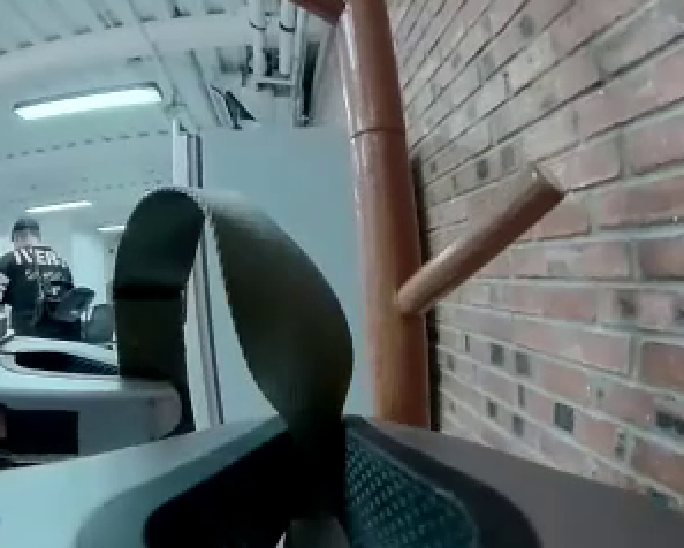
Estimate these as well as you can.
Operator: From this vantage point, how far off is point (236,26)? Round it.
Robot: 197 cm.
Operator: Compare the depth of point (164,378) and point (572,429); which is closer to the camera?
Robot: Point (164,378).
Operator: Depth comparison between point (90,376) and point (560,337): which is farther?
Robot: Point (560,337).
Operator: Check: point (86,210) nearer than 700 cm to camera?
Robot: Yes.
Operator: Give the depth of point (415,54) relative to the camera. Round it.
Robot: 80 cm.
